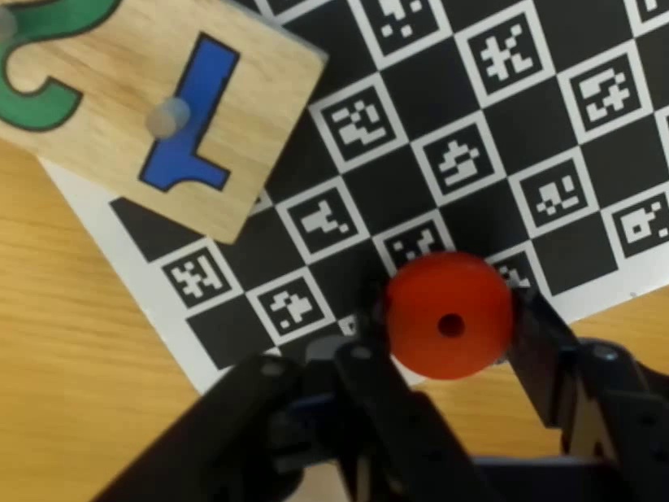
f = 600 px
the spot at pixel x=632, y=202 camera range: 16.2 cm
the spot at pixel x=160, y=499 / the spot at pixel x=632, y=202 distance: 13.9 cm
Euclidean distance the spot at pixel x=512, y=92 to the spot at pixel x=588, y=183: 3.3 cm
